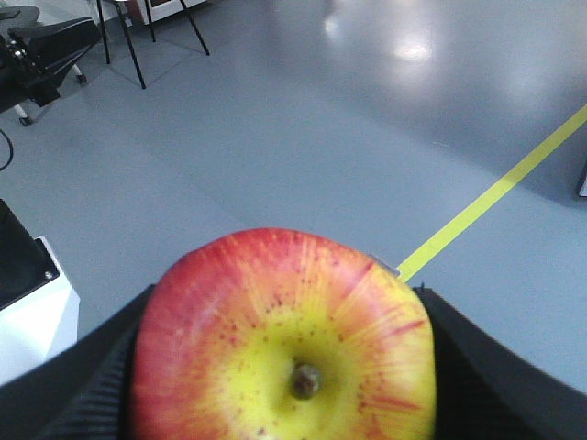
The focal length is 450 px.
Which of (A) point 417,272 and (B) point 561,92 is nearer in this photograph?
(A) point 417,272

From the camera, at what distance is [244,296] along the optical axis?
0.09 metres

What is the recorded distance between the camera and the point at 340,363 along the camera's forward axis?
89mm

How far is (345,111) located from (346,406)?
2132 mm

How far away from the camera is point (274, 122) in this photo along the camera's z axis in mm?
2157

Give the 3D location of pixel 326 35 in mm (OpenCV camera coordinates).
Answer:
(206, -1054, 2811)

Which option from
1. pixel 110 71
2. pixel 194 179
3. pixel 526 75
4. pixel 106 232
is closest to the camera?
pixel 106 232

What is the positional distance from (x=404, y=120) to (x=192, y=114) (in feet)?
3.45

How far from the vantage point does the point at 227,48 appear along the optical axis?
2846 mm

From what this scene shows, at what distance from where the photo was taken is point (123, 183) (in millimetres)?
1938

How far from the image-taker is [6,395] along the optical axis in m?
0.07

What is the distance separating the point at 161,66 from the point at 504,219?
2.15m

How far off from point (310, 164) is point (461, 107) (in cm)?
75.8

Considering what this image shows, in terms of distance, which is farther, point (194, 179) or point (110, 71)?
point (110, 71)

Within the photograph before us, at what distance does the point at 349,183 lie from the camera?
1.76 meters

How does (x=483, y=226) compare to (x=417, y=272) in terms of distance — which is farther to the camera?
(x=483, y=226)

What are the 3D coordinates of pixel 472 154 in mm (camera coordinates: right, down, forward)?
(708, -201, 1799)

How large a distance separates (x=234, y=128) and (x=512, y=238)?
1.29m

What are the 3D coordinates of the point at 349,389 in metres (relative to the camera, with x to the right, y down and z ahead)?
(0.011, 0.035, 0.087)

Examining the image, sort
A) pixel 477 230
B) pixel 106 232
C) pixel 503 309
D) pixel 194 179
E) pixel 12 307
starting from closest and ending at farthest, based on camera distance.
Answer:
1. pixel 12 307
2. pixel 503 309
3. pixel 477 230
4. pixel 106 232
5. pixel 194 179

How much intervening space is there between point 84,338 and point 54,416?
0.03 m

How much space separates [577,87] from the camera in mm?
2057

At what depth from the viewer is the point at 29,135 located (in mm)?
2338
